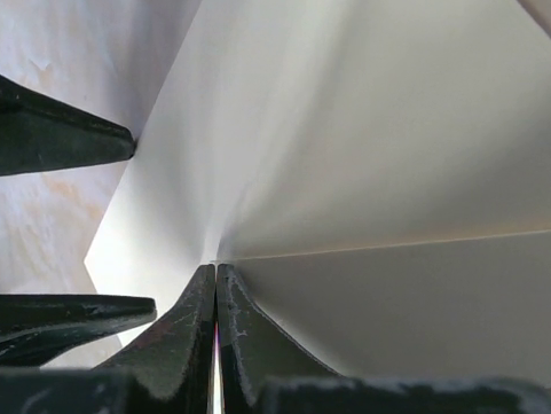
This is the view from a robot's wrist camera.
(1) I want to know how far the spot at (440, 85) is from the camera. Use a full sentence.
Solution: The spot at (440, 85) sits 87 millimetres from the camera.
(2) Estimate the distance that separates the spot at (260, 301) and the spot at (440, 85). Use a full sentence.
Solution: A straight line from the spot at (260, 301) to the spot at (440, 85) would be 80 millimetres long.
(3) Pick the farther one: the spot at (4, 40) or the envelope near (388, 133). Use a full sentence.
Solution: Out of the spot at (4, 40) and the envelope near (388, 133), the one further from the camera is the spot at (4, 40).
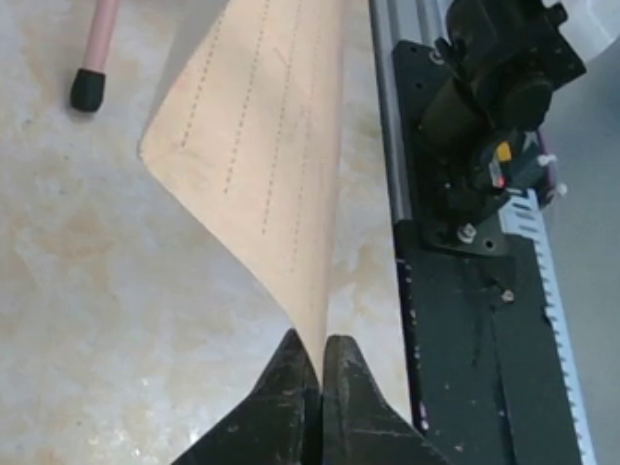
(4) I want to know how far the spot at (504, 250) is from the camera. Use a full sentence.
Solution: The spot at (504, 250) sits 584 millimetres from the camera.
(5) Estimate the distance that separates the spot at (412, 15) and the spot at (102, 63). Use a full sentence.
Solution: A straight line from the spot at (412, 15) to the spot at (102, 63) would be 308 millimetres long.
(6) Pick the farther one: the spot at (102, 63) or the spot at (412, 15). Use a full sentence.
Solution: Out of the spot at (102, 63) and the spot at (412, 15), the one further from the camera is the spot at (412, 15).
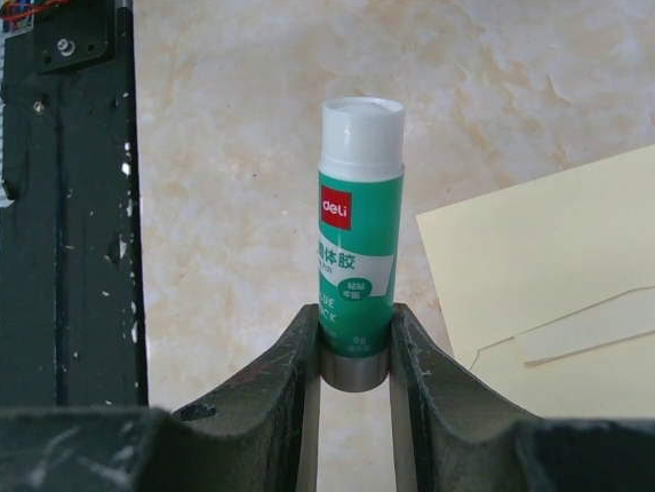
(7) I want to know how far the green glue stick near (358, 223) is from the camera. Use a full sentence.
Solution: The green glue stick near (358, 223) sits 108 millimetres from the camera.
(8) Estimate the distance that separates the spot at (12, 97) and the green glue stick near (358, 223). Use a full sentence.
Solution: A straight line from the spot at (12, 97) to the green glue stick near (358, 223) would be 439 millimetres long.
(9) Pick the farther one: the envelope near (631, 258) or the spot at (380, 346). Use a full sentence.
Solution: Out of the envelope near (631, 258) and the spot at (380, 346), the one further from the camera is the envelope near (631, 258).
